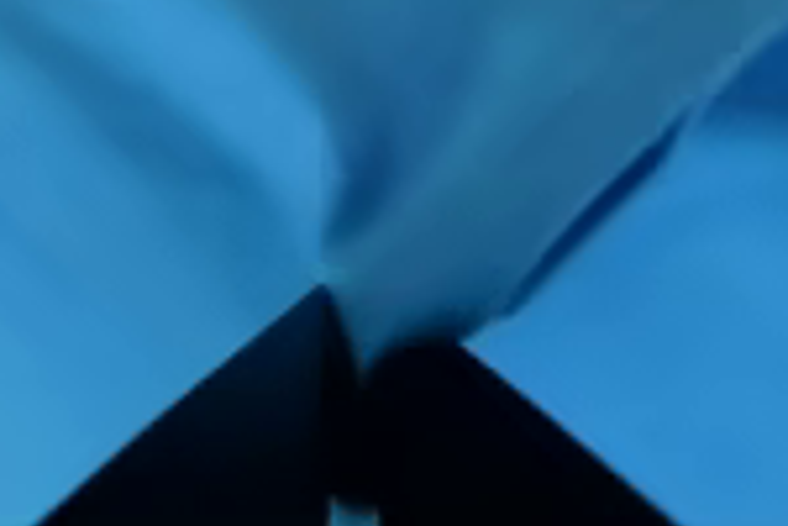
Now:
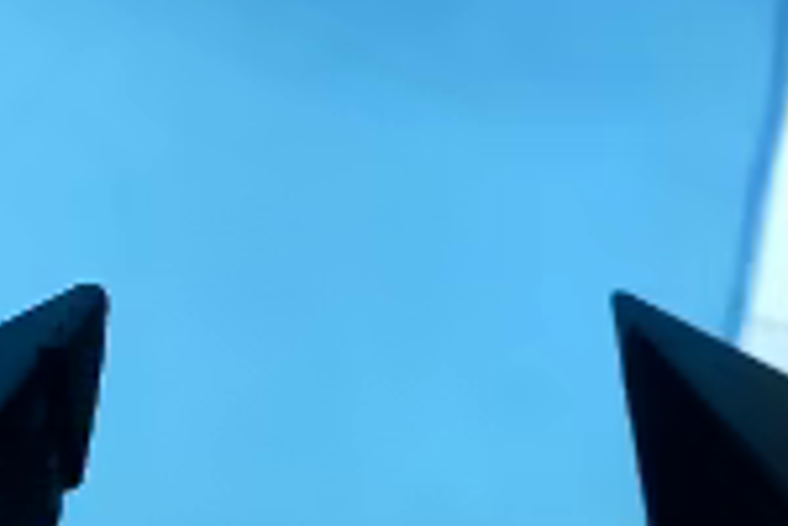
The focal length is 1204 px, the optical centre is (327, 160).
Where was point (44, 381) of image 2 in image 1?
on the gripper
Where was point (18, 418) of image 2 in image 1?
on the gripper
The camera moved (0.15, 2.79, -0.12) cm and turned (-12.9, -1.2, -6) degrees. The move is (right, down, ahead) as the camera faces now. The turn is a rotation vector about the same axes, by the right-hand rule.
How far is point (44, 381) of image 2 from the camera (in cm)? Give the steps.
In image 1: it moves with the camera, so can't triangulate
Depth ≈ 14.2 cm
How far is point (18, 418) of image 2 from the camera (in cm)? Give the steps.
In image 1: it moves with the camera, so can't triangulate
Depth ≈ 13.5 cm
